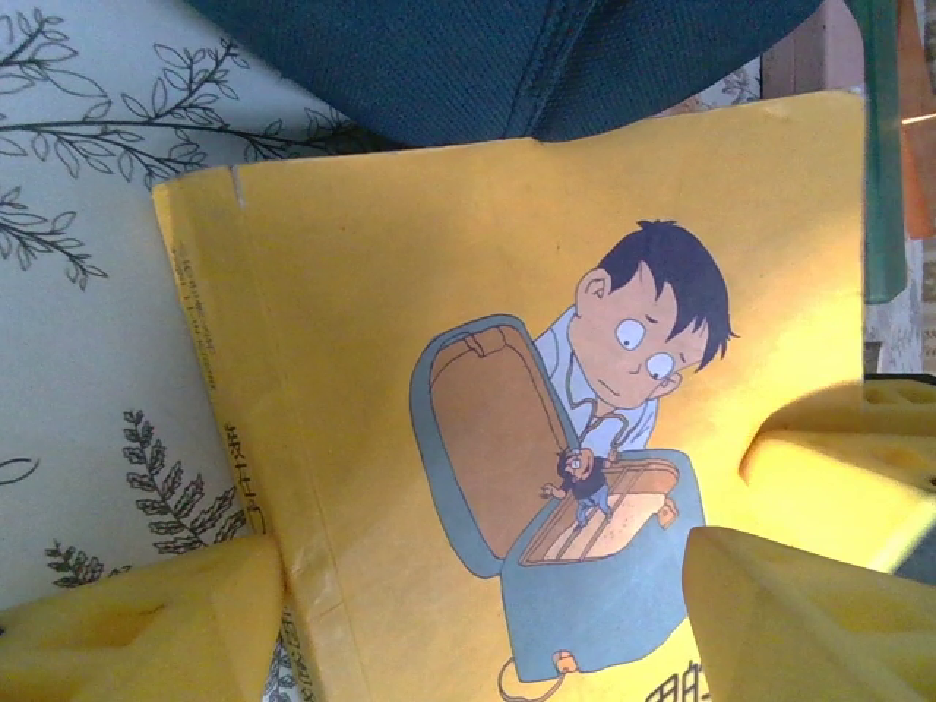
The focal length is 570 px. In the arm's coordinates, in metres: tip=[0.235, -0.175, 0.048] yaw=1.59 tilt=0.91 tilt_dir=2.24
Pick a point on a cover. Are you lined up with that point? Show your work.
Cover: at (439, 263)
Where the gripper would land if it went straight down: (410, 538)
Offset right in the image ≈ 0.004 m
Offset up in the image ≈ 0.051 m
Image right, in the arm's axes = (cos(yaw), sin(yaw)) = (cos(1.59), sin(1.59)) = (-0.019, 1.000)
Image up, in the arm's axes = (-sin(yaw), cos(yaw)) = (-1.000, -0.019)
Move = offset right × image right + offset up × image up = 0.004 × (-0.019, 1.000) + 0.051 × (-1.000, -0.019) = (-0.051, 0.003) m
Target = tip + move = (0.235, -0.175) + (-0.051, 0.003) = (0.184, -0.172) m
Distance to move = √((-0.051)² + 0.003²) = 0.051 m
Lined up (within 0.02 m)? 0.051 ≥ 0.02, so no
